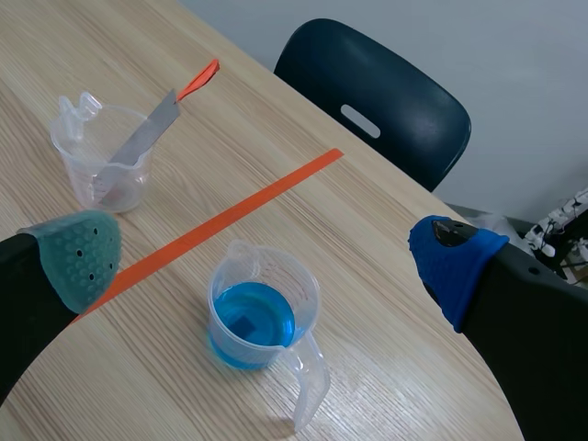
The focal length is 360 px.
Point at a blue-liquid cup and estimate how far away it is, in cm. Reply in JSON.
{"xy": [250, 266], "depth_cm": 33.0}
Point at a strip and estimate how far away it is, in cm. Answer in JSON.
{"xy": [166, 254], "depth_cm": 38.5}
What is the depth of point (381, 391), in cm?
36.2
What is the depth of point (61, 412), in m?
0.276
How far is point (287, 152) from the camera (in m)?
0.552
